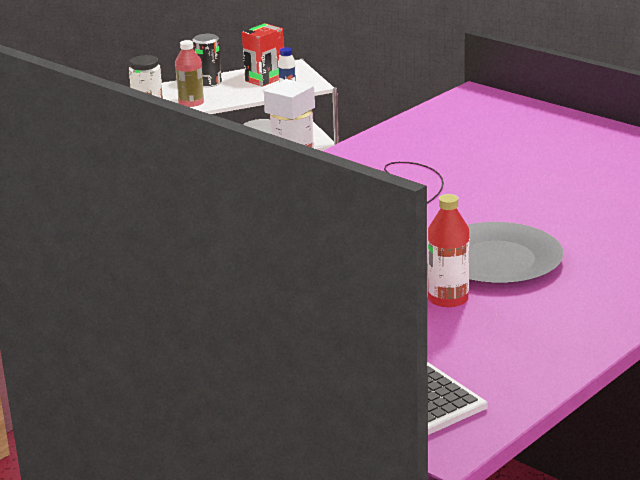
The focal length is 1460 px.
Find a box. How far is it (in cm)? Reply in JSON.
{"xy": [289, 99], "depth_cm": 248.2}
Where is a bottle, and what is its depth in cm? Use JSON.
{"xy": [448, 255], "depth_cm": 227.0}
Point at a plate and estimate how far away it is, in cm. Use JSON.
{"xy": [510, 252], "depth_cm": 246.2}
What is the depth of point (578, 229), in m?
2.537
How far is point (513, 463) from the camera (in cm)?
351.4
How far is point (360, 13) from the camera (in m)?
4.881
